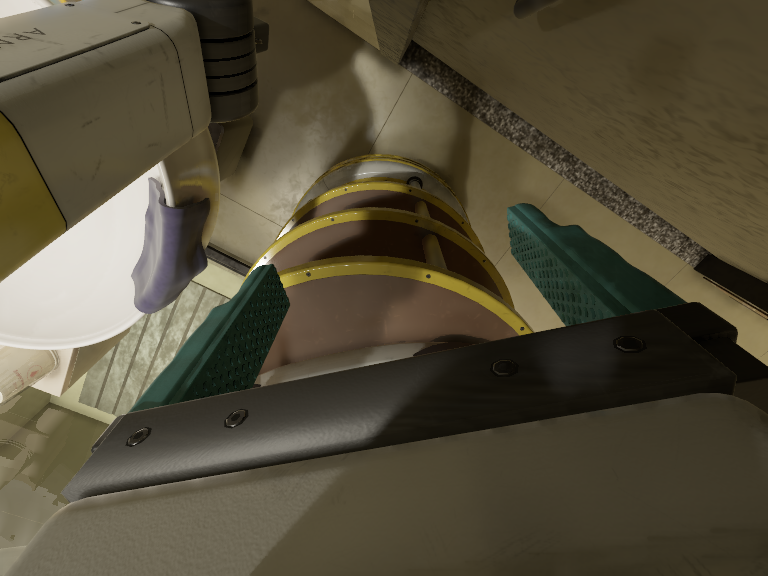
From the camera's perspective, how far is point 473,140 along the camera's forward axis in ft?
4.068

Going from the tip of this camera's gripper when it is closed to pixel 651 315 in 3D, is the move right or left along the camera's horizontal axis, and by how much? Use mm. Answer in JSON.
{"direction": "right", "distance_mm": 44}

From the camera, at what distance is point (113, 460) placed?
2.82 inches

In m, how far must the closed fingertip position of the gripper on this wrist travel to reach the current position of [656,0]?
0.279

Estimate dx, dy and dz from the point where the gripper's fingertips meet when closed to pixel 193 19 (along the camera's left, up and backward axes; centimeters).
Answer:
(10.9, 13.4, -2.9)

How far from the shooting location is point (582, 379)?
0.061 meters

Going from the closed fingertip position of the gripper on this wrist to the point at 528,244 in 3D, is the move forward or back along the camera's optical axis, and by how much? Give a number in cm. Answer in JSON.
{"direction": "back", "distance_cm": 3.7}

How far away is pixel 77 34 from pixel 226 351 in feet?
0.517

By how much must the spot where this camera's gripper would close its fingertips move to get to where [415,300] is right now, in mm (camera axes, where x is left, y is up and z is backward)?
(-36, -30, -300)

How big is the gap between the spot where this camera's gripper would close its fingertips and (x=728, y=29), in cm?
27.9

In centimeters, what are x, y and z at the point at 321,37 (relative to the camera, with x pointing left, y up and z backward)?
(18.0, 72.3, -111.8)

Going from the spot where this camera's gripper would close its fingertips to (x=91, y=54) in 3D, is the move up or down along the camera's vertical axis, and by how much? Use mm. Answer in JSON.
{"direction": "up", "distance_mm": 83}

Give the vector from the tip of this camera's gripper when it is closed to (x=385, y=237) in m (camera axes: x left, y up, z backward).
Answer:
(0.001, 0.075, -0.500)

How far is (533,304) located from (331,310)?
47.51 inches

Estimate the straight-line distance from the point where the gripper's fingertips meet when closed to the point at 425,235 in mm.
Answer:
508

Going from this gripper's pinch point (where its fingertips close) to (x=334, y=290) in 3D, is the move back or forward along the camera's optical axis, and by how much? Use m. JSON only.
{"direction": "forward", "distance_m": 0.295}

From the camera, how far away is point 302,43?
3.691 feet

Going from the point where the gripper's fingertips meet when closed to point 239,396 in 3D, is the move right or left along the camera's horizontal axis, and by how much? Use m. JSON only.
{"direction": "left", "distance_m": 0.033}

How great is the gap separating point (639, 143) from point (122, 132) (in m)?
0.730

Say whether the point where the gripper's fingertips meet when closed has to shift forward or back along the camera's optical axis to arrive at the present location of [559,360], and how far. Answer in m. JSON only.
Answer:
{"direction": "back", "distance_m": 0.120}
